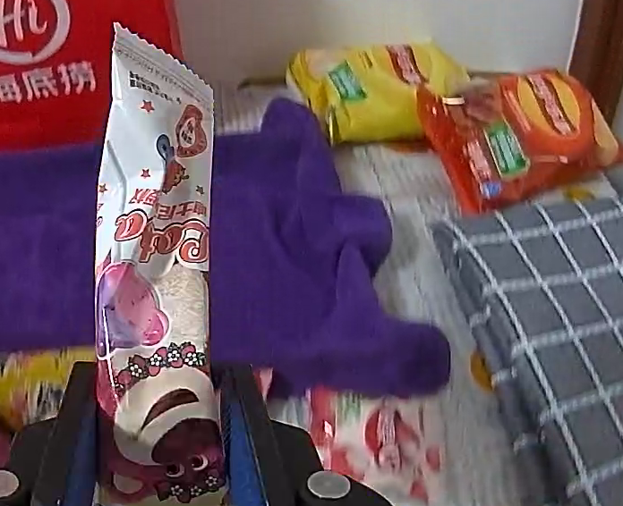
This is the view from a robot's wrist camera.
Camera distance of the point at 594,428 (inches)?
10.3
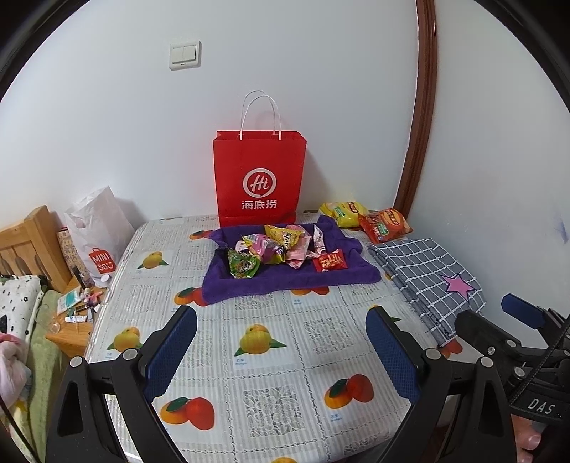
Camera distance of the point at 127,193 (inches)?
22.6
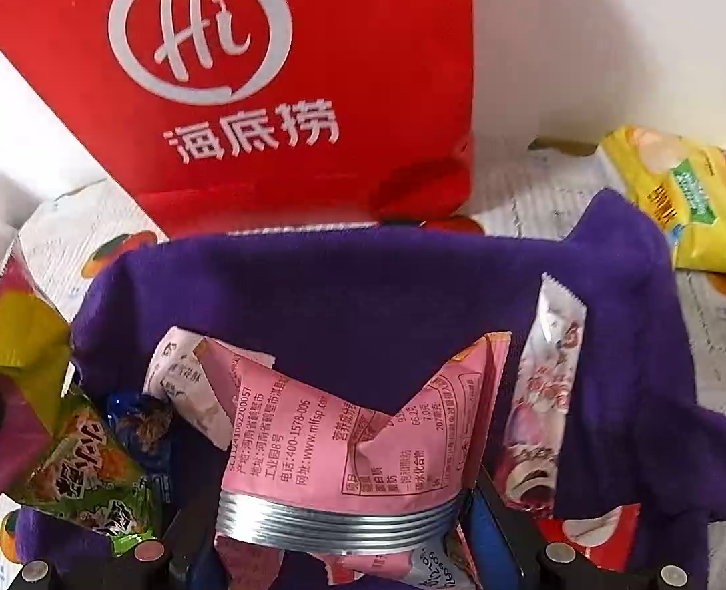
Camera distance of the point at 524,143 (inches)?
11.4
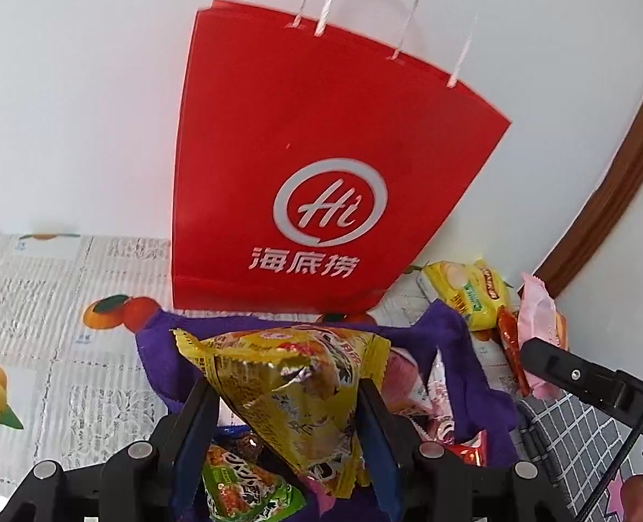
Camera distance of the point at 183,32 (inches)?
9.0
